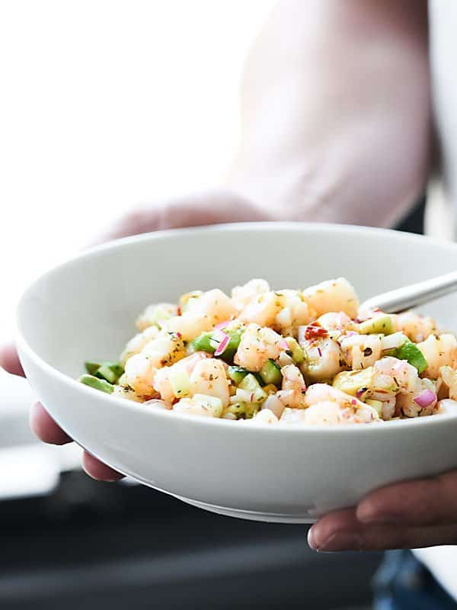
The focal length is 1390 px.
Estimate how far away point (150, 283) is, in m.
0.71
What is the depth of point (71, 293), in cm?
67.3
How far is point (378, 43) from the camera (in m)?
0.90
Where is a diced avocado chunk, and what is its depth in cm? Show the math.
Location: (213, 344)
Edges: (190, 344), (239, 344)
Apparent size = 239 - 190 = 49 px
Physical size: about 2.1 cm
Depth = focal length * physical size / apparent size = 1390 * 2.1 / 49 = 59.6 cm
